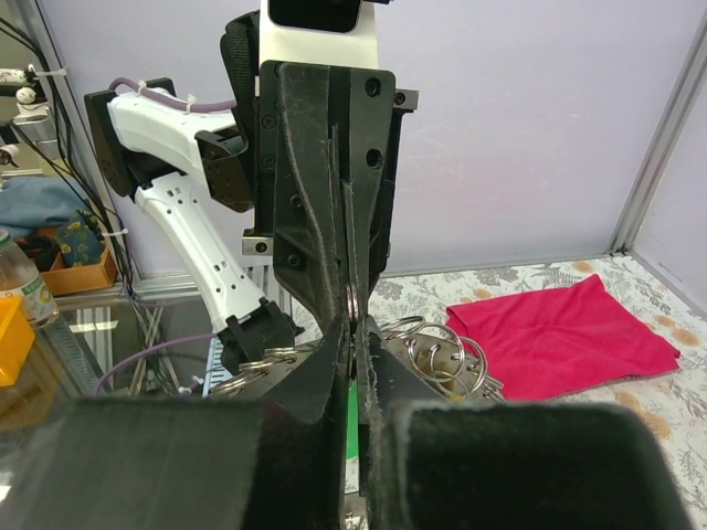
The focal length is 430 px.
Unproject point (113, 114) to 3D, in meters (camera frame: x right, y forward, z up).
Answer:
(-0.252, 0.441, 0.161)

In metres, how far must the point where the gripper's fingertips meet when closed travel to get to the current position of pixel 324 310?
0.022

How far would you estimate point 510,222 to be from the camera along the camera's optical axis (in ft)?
2.907

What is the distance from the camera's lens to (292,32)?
19.7cm

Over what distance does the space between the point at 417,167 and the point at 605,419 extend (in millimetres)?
782

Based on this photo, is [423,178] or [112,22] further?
[423,178]

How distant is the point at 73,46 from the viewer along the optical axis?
23.30 inches

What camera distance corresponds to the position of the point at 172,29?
599 millimetres

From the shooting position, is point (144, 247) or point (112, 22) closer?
point (112, 22)

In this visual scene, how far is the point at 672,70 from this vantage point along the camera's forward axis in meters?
0.743

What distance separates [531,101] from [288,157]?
0.682 m

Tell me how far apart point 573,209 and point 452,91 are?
14.93 inches

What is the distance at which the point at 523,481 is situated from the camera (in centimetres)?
3.0

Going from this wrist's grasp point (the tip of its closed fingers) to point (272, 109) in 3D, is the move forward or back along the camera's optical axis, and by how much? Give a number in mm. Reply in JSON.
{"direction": "forward", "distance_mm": 46}

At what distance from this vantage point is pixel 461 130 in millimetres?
755

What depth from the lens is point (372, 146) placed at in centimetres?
18.7

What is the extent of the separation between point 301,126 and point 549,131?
0.729 metres

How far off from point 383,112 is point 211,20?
54.2 cm

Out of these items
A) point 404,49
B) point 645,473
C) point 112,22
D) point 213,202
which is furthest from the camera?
point 213,202

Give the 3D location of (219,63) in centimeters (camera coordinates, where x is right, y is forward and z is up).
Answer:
(-20.4, 63.3, 30.5)

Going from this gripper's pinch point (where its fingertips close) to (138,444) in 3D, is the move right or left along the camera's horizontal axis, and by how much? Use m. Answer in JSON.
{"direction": "left", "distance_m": 0.016}

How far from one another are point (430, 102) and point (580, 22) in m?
0.261

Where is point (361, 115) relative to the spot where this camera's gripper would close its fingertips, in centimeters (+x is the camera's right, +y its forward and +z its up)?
(0.3, 3.8, 8.6)

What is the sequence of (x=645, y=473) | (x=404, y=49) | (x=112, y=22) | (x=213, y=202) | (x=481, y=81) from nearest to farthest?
1. (x=645, y=473)
2. (x=112, y=22)
3. (x=404, y=49)
4. (x=481, y=81)
5. (x=213, y=202)

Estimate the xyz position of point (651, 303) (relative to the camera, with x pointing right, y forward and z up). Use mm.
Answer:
(533, 776, -60)

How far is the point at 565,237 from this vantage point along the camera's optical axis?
3.051ft

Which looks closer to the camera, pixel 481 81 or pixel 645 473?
pixel 645 473
